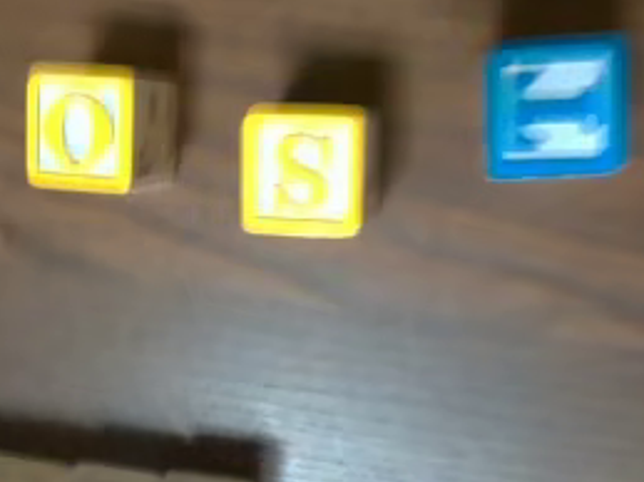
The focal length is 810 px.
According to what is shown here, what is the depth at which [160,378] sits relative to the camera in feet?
0.817

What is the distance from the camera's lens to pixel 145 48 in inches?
9.27

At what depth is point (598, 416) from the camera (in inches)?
8.79

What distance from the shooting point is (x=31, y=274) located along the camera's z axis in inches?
9.96

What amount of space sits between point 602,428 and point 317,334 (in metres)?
0.085

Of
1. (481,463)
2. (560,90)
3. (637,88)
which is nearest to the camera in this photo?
(560,90)

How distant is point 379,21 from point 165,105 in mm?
64

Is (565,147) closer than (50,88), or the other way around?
(565,147)

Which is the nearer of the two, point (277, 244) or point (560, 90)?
point (560, 90)

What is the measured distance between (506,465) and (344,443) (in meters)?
0.048

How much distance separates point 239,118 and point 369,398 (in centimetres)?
9.0

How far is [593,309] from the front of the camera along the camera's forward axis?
0.220m

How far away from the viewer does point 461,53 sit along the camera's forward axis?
0.218m

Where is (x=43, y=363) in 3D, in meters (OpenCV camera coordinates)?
(-0.088, 0.039, 0.257)

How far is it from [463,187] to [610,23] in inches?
2.22

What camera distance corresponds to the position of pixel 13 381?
10.22 inches

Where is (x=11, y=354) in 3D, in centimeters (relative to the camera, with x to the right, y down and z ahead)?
(-9.9, 3.7, 25.8)

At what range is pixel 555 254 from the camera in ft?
0.721

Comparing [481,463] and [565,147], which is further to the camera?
[481,463]

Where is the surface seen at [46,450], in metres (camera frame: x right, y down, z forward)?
(-0.089, 0.069, 0.261)

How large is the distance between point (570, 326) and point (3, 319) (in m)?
0.174

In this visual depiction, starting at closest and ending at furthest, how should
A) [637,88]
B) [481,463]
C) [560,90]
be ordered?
[560,90] → [637,88] → [481,463]

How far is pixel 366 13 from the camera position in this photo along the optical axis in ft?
0.727
